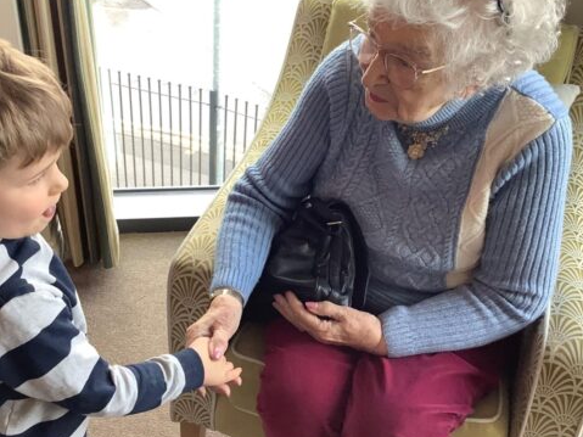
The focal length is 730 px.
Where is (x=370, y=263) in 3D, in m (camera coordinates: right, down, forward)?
(0.14, 0.08, 1.31)

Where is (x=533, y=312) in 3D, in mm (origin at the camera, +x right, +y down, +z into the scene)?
(383, 148, 1178)

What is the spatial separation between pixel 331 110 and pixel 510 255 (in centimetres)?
39

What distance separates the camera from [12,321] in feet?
2.64

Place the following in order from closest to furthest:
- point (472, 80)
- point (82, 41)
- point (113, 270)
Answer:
point (472, 80), point (82, 41), point (113, 270)

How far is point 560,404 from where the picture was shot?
1.13 meters

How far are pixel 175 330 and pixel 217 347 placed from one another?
0.55ft

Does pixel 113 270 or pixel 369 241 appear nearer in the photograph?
pixel 369 241

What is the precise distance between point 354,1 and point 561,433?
0.93 metres

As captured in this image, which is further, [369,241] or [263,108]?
[263,108]

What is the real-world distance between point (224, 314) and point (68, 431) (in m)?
0.33

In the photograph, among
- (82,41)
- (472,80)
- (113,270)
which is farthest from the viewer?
(113,270)

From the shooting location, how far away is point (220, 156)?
8.27ft

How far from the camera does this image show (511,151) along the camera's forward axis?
3.82 feet

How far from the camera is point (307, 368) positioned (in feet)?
3.94

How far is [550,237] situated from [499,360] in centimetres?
25

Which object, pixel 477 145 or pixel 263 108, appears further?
pixel 263 108

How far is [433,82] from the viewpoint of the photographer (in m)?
1.13

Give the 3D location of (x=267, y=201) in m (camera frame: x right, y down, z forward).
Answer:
(-0.04, -0.03, 1.34)

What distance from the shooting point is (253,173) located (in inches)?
53.0

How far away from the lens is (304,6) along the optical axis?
1.62 metres

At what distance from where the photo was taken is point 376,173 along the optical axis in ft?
4.15

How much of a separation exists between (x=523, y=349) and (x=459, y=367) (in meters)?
0.12
